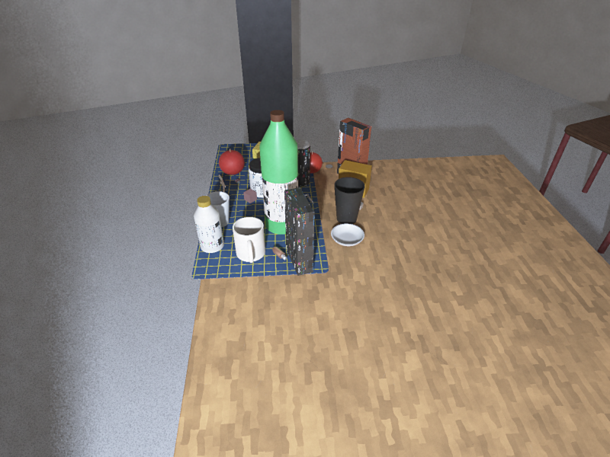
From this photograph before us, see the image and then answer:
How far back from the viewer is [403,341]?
2.608ft

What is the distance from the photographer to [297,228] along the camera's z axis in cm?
84.2

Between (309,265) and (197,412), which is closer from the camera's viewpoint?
(197,412)

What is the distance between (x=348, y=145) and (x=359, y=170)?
9.7 centimetres

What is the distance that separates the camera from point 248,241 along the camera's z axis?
3.003 feet

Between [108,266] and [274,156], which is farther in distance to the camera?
[108,266]

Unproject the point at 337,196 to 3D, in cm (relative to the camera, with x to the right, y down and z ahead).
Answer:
(8.3, -8.3, 103.0)

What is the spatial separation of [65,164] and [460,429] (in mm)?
2629

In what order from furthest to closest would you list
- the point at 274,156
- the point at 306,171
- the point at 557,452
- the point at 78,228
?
the point at 78,228 > the point at 306,171 > the point at 274,156 > the point at 557,452

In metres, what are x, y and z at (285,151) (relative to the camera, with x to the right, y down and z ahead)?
(-0.043, -0.171, 0.903)

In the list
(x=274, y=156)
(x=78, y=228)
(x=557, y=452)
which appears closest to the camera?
(x=557, y=452)

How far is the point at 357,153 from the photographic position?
1.180 m

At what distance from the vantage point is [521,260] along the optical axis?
0.974 metres

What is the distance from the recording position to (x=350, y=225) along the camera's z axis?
1.051 meters

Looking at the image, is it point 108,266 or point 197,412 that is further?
point 108,266

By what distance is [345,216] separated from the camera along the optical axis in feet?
3.476

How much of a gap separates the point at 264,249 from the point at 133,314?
2.931 feet

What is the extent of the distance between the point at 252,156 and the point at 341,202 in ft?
1.525

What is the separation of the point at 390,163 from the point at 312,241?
22.90 inches

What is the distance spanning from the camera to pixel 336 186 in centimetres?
105.2

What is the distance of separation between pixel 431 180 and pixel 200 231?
2.380ft

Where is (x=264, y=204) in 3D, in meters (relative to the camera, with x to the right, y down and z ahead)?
(-0.101, -0.060, 1.017)

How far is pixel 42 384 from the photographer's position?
4.486 feet
